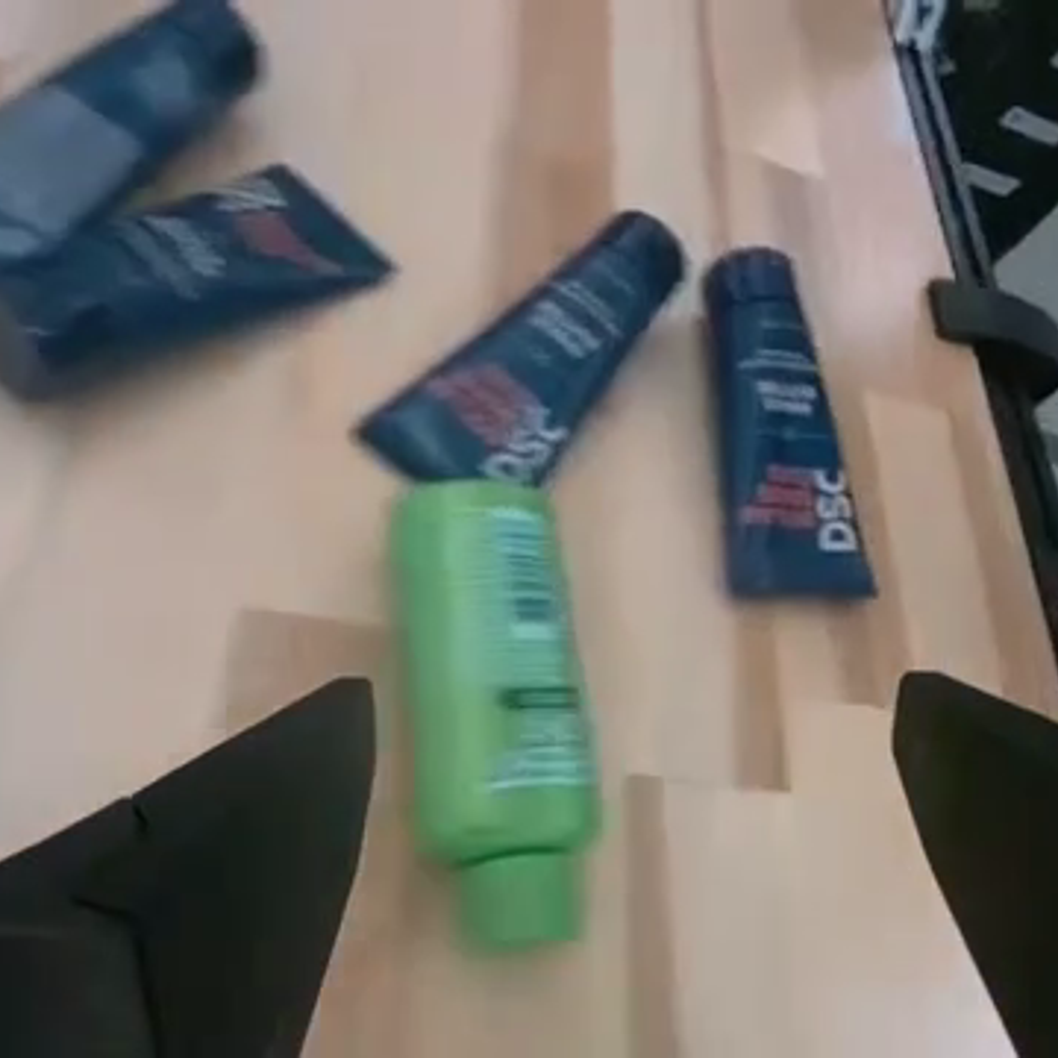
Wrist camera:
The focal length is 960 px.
Test: the tube width greater than 1.8 cm? Reply YES or NO.
YES.
Camera-to-tube range? Tell me briefly.
Its depth is about 24.8 cm.
